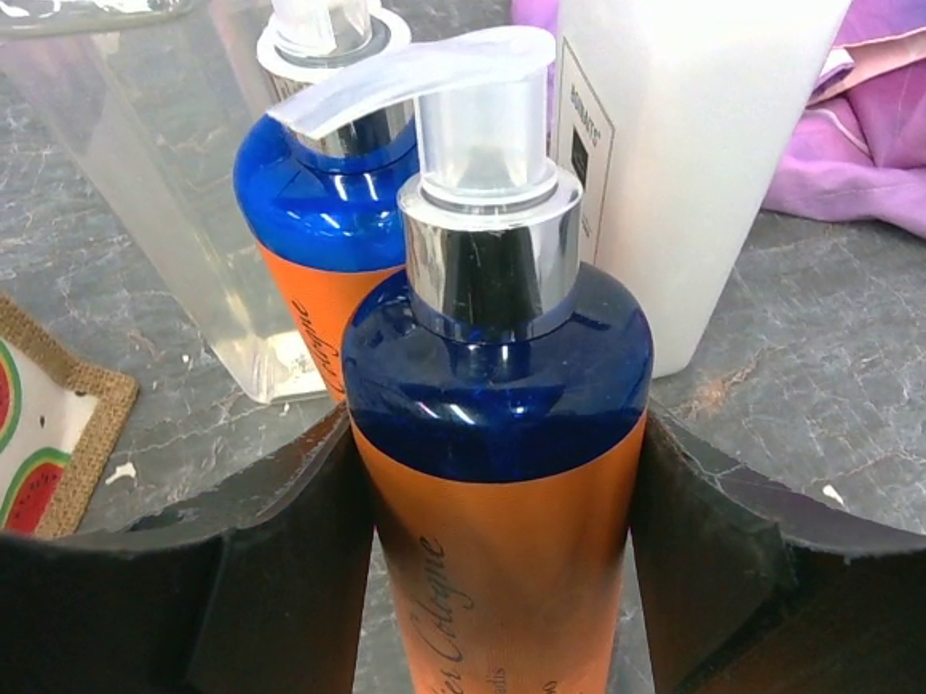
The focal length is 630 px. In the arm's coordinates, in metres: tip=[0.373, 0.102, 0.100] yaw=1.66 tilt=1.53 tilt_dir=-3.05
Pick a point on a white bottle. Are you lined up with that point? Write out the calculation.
White bottle: at (690, 56)
Where the gripper would land if lowered vertically: (503, 409)
Offset right in the picture ~ 0.040 m
Offset up in the picture ~ 0.051 m
Picture right, in the arm's axes = (cos(yaw), sin(yaw)) = (cos(1.66), sin(1.66)) = (-0.089, 0.996)
Picture up, in the arm's axes = (-sin(yaw), cos(yaw)) = (-0.996, -0.089)
Move = offset right * picture right + offset up * picture up = 0.040 * (-0.089, 0.996) + 0.051 * (-0.996, -0.089) = (-0.054, 0.035) m
Goal = tip + move = (0.373, 0.102) + (-0.054, 0.035) = (0.319, 0.137) m
Distance to move = sqrt((-0.054)**2 + 0.035**2) = 0.064 m
Lined up (within 0.02 m)? 0.064 >= 0.02, so no
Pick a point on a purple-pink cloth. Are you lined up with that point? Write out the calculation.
Purple-pink cloth: at (914, 149)
Where the gripper would land if lowered vertically: (503, 409)
Offset right in the picture ~ 0.182 m
Offset up in the picture ~ 0.158 m
Picture right, in the arm's axes = (cos(yaw), sin(yaw)) = (cos(1.66), sin(1.66)) = (-0.089, 0.996)
Picture up, in the arm's axes = (-sin(yaw), cos(yaw)) = (-0.996, -0.089)
Move = offset right * picture right + offset up * picture up = 0.182 * (-0.089, 0.996) + 0.158 * (-0.996, -0.089) = (-0.174, 0.167) m
Goal = tip + move = (0.373, 0.102) + (-0.174, 0.167) = (0.199, 0.269) m
Distance to move = sqrt((-0.174)**2 + 0.167**2) = 0.241 m
Lined up (within 0.02 m)? 0.241 >= 0.02, so no
